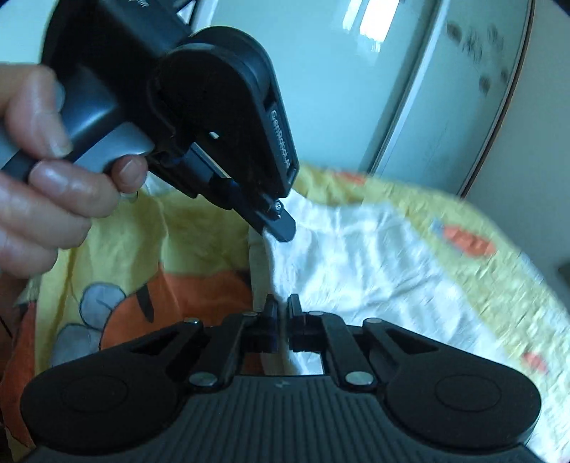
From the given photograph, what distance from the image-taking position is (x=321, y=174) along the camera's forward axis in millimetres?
365

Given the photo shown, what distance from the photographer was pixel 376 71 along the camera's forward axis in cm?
69.5

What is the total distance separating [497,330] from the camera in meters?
0.229

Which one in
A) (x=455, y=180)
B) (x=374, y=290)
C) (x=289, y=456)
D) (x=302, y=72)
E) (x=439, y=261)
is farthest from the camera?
(x=455, y=180)

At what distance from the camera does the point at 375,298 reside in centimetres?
19.3

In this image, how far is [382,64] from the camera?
685mm

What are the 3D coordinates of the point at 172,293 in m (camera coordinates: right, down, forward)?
(-0.071, 0.035, 0.161)

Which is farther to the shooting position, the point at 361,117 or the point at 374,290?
the point at 361,117

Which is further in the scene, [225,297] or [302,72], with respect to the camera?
[302,72]

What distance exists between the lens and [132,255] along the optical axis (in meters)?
0.180

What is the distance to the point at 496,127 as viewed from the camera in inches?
39.70

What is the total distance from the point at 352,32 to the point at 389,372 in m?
0.852

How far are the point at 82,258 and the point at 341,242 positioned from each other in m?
0.214

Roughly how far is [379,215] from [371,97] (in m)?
0.686

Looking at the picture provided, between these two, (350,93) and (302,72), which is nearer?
(302,72)

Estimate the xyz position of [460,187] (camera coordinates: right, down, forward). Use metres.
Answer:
(1.014, -0.298, 1.248)

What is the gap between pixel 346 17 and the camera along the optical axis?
55.3cm

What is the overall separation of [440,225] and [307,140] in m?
0.522

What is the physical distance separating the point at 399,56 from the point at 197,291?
0.940 meters

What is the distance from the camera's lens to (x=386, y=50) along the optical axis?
0.652 m

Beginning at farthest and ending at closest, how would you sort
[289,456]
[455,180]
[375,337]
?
[455,180], [375,337], [289,456]

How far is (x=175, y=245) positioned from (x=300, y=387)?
0.559 feet

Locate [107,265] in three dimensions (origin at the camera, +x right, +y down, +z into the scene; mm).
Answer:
(-127, 19, 164)
